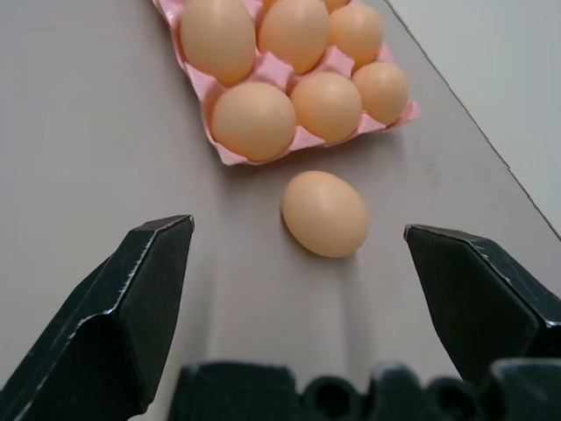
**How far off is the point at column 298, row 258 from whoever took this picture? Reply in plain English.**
By my estimate, the point at column 298, row 258 is 17.5cm from the camera.

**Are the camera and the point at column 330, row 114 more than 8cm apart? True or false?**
true

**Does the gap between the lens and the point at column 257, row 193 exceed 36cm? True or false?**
false

